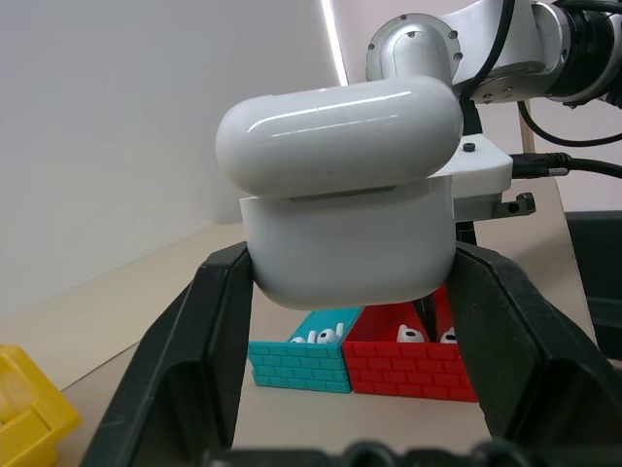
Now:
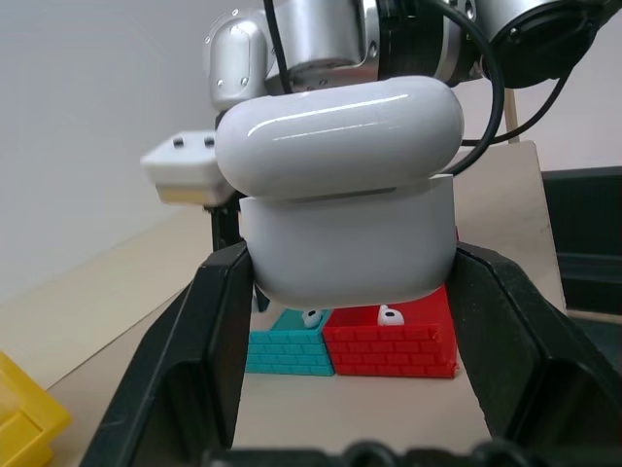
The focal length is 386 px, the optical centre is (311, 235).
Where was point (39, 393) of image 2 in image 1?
[52, 392]
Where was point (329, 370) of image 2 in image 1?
[346, 386]
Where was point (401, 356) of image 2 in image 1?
[423, 375]
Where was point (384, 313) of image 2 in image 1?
[404, 333]
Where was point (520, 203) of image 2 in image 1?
[546, 231]
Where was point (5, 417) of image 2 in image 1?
[15, 415]
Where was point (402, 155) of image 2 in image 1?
moved
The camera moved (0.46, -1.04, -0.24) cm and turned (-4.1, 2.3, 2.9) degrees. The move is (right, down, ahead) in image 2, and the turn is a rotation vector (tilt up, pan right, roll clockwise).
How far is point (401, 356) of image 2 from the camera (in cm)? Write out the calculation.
In image 1: (423, 375)
Lens distortion: small
Corrected for the turn = (423, 375) rotated by (4.1, -2.3, -2.9) degrees = (410, 338)
Parallax in y = 338 - 356 = -18 px
Pixels from centre = 338 - 235 = 103 px
Depth = (focal length · move down - pixels from centre · move ahead) / parallax = (386 · (-1.04) - 103 · (-0.24)) / (-18) = (-401.44 - (-24.72)) / (-18) = -376.72 / (-18) = 20.9 cm
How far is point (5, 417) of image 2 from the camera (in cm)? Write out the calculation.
In image 1: (15, 415)
Lens distortion: small
Corrected for the turn = (15, 415) rotated by (4.1, -2.3, -2.9) degrees = (9, 402)
Parallax in y = 402 - 417 = -15 px
Pixels from centre = 402 - 235 = 167 px
Depth = (focal length · move down - pixels from centre · move ahead) / parallax = (386 · (-1.04) - 167 · (-0.24)) / (-15) = (-401.44 - (-40.08)) / (-15) = -361.36 / (-15) = 24.1 cm
